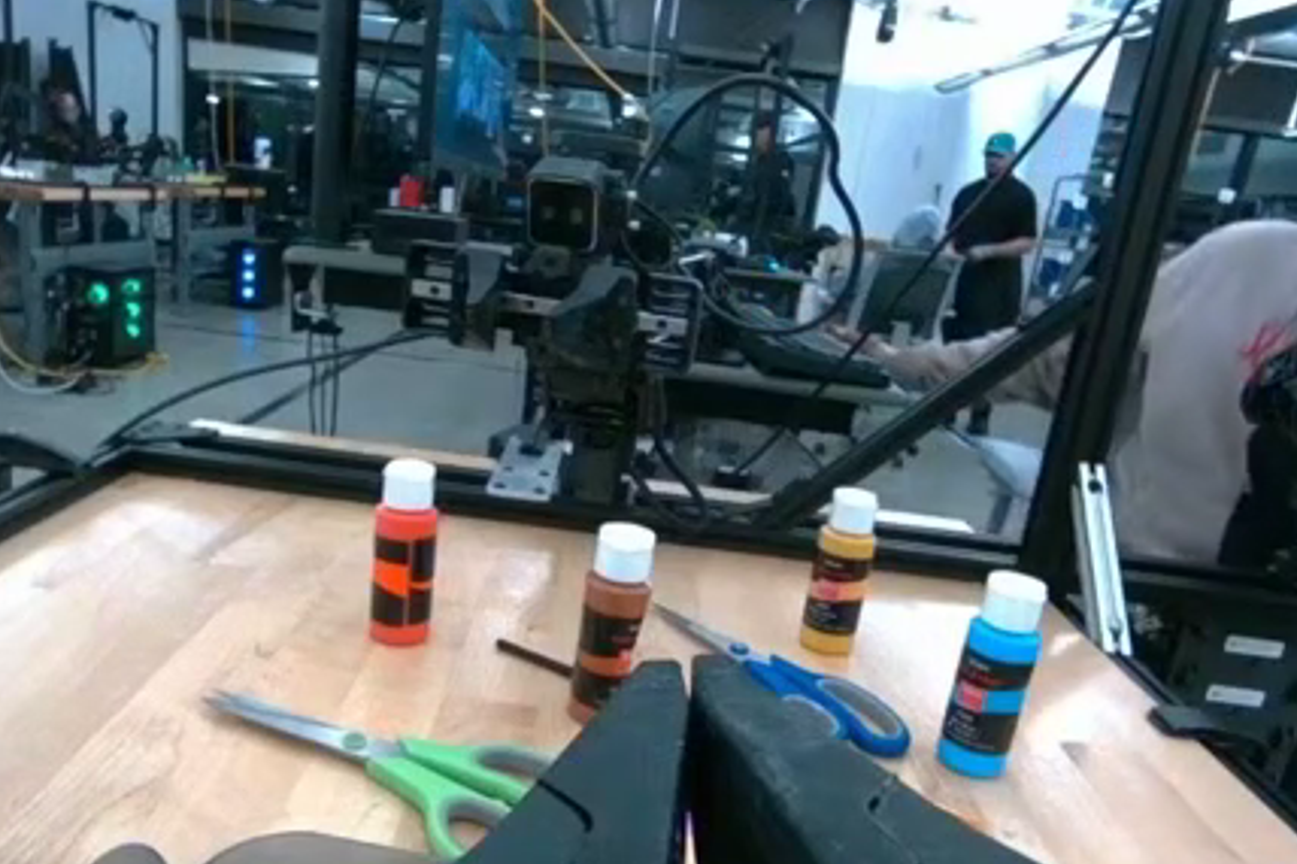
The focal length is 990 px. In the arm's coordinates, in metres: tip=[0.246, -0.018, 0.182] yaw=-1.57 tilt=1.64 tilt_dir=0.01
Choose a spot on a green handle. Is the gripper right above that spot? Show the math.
Green handle: pixel (437, 795)
Going straight down, the gripper lands: below the image
Gap right in the image ≈ -0.050 m
Gap up in the image ≈ 0.251 m
Image right, in the arm's axes = (cos(yaw), sin(yaw)) = (cos(-1.57), sin(-1.57)) = (0.001, -1.000)
Image up, in the arm's axes = (-sin(yaw), cos(yaw)) = (1.000, 0.001)
Move = gap right × image right + gap up × image up = -0.050 × (0.001, -1.000) + 0.251 × (1.000, 0.001) = (0.251, 0.050) m
Target = tip + move = (0.246, -0.018) + (0.251, 0.050) = (0.497, 0.032) m
Length of the move = √(0.251² + 0.050²) = 0.256 m
Lined up (within 0.02 m)? 0.256 ≥ 0.02, so no
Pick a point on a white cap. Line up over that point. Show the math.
White cap: pixel (625, 541)
Going straight down, the gripper lands: below the image
Gap right in the image ≈ 0.017 m
Gap up in the image ≈ 0.346 m
Image right, in the arm's axes = (cos(yaw), sin(yaw)) = (cos(-1.57), sin(-1.57)) = (0.001, -1.000)
Image up, in the arm's axes = (-sin(yaw), cos(yaw)) = (1.000, 0.001)
Move = gap right × image right + gap up × image up = 0.017 × (0.001, -1.000) + 0.346 × (1.000, 0.001) = (0.346, -0.017) m
Target = tip + move = (0.246, -0.018) + (0.346, -0.017) = (0.592, -0.035) m
Length of the move = √(0.346² + (-0.017)²) = 0.346 m
Lined up already (within 0.02 m)? 0.346 ≥ 0.02, so no
